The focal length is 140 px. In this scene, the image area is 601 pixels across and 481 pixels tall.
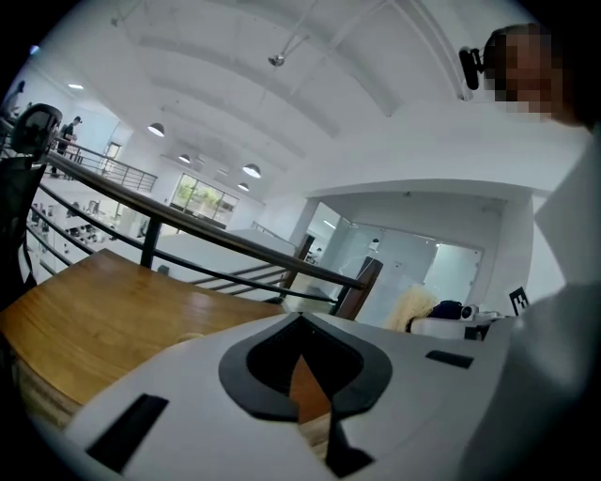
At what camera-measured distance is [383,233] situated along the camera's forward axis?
3358 mm

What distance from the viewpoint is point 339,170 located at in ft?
7.555

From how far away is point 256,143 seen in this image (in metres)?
4.187

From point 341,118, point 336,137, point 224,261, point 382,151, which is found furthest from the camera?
point 336,137

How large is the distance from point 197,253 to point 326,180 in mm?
2572

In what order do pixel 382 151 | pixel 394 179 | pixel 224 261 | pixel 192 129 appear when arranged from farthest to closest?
pixel 192 129
pixel 224 261
pixel 382 151
pixel 394 179

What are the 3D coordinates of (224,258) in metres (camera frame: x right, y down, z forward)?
(-1.196, 0.282, 2.101)

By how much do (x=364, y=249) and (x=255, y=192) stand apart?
5.729 metres

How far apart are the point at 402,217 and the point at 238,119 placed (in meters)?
5.245

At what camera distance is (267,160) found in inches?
199.59

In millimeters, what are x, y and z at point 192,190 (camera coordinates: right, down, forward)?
(-5174, -2479, 5695)

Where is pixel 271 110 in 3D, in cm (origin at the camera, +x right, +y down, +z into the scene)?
(-68.8, -324.1, 272.4)

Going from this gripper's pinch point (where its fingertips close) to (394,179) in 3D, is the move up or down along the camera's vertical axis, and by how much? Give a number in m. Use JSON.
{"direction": "up", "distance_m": 0.734}

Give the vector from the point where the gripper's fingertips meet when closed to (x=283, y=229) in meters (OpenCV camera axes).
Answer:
(-0.494, -0.391, 3.990)

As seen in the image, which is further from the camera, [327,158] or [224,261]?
[327,158]

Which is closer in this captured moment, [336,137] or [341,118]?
[341,118]

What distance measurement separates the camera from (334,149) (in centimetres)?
272.2

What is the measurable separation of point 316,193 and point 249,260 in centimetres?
193.4

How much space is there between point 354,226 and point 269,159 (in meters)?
4.040

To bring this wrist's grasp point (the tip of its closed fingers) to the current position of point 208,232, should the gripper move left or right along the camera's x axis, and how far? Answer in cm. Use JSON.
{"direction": "left", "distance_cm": 45.8}

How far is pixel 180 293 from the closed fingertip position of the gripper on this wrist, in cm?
65.5

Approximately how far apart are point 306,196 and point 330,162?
107.6 cm

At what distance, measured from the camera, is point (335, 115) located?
7.875ft

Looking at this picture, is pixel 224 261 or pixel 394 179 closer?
pixel 394 179

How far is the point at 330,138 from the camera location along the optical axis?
297.4cm

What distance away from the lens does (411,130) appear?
123.1 cm

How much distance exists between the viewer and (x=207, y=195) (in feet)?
19.817
